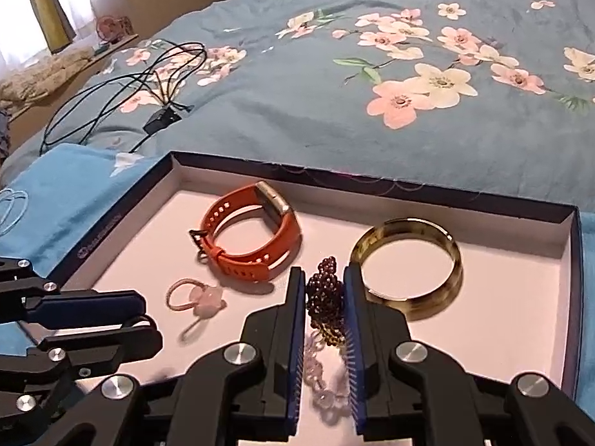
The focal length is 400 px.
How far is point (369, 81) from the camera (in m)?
0.50
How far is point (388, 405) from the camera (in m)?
0.07
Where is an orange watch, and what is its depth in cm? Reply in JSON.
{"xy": [256, 265], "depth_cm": 21.9}
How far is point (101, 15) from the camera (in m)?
2.23
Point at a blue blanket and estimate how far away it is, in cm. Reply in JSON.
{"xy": [503, 56], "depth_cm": 59.9}
